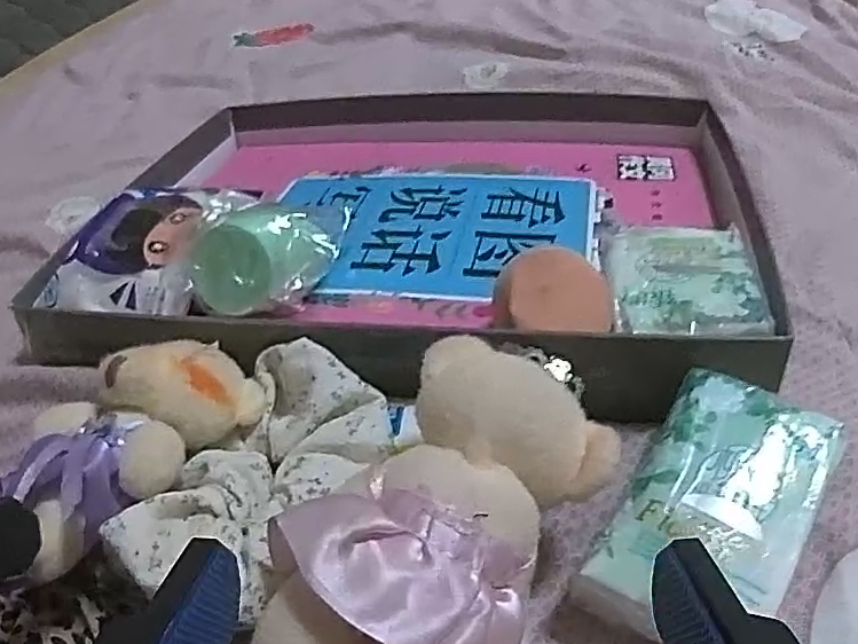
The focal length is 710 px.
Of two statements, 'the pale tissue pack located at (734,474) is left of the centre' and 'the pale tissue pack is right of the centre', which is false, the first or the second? the first
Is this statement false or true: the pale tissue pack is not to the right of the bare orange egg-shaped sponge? false
